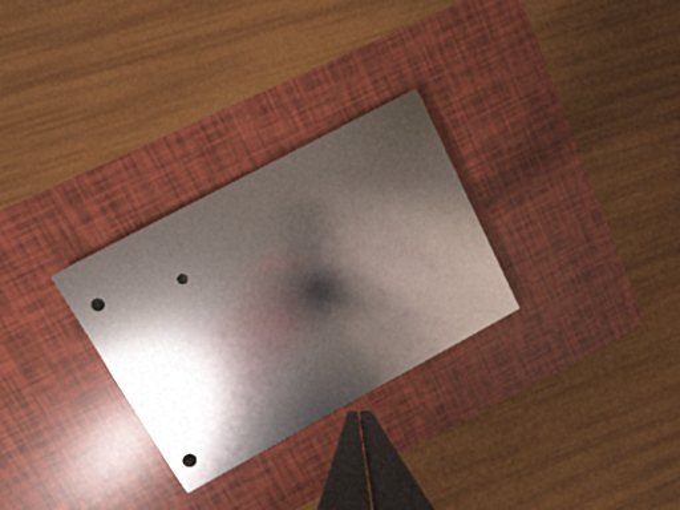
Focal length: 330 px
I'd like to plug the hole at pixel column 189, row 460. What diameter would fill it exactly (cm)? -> 0.8
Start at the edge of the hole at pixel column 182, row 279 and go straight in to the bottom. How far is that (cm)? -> 0.6
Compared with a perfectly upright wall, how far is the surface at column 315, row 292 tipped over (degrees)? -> 90
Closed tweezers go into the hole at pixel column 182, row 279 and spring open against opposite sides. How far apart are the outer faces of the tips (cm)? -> 0.6
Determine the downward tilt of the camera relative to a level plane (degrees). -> 83
